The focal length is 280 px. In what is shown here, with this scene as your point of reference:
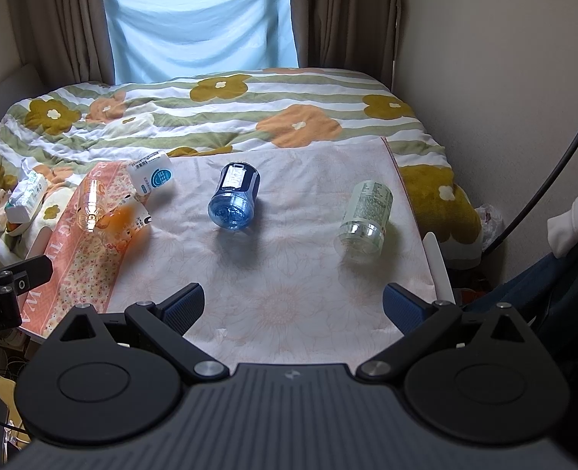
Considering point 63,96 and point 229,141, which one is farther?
point 63,96

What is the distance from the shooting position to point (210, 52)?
4.354ft

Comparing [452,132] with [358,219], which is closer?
[358,219]

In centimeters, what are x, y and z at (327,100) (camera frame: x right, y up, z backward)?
(15.2, 52.6, -101.7)

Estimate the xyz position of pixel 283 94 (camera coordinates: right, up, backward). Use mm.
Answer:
(-21, 556, -1031)

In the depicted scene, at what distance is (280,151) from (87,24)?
1504 mm

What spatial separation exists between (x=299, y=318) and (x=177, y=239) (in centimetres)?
21.2

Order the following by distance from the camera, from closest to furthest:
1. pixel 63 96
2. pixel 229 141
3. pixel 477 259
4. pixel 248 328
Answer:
pixel 248 328, pixel 477 259, pixel 229 141, pixel 63 96

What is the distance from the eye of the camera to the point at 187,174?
487mm

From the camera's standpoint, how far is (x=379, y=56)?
124.9 cm

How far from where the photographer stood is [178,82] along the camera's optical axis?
1.112 meters

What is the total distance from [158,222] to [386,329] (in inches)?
14.40

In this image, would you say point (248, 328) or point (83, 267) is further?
point (83, 267)

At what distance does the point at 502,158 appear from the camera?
0.668 meters

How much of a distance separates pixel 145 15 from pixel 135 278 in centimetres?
158.5

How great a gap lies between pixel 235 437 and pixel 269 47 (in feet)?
5.670

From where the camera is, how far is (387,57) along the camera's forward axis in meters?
1.215

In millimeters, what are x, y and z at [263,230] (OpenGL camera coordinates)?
(-37, 6, -408)

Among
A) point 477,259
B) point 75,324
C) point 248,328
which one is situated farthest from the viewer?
point 477,259

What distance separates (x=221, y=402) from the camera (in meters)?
0.048

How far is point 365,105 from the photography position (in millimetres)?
996

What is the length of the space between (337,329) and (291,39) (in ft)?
5.230

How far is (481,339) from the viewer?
0.061 metres
